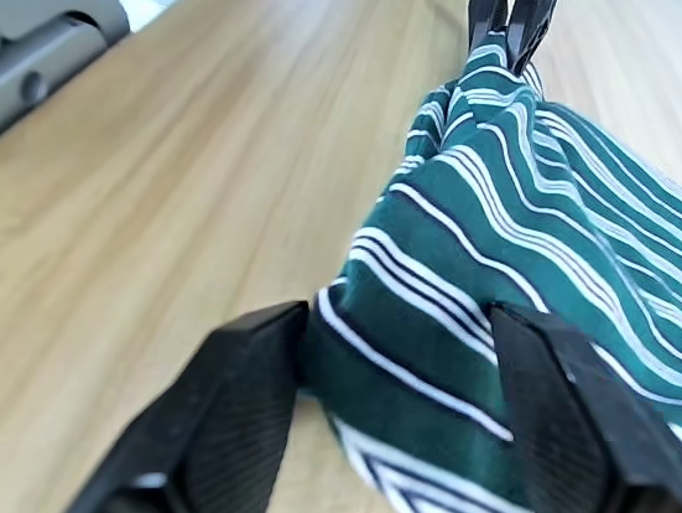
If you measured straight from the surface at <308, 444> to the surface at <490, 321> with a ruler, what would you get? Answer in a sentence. The 3D distance between the surface at <308, 444> and the surface at <490, 321> comes to 0.057 metres.
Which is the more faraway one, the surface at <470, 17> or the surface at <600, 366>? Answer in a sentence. When the surface at <470, 17> and the surface at <600, 366> are compared by camera distance, the farther is the surface at <470, 17>.
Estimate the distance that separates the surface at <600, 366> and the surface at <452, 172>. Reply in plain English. Straight-line distance, the surface at <600, 366> to the surface at <452, 172>: 0.082 metres.
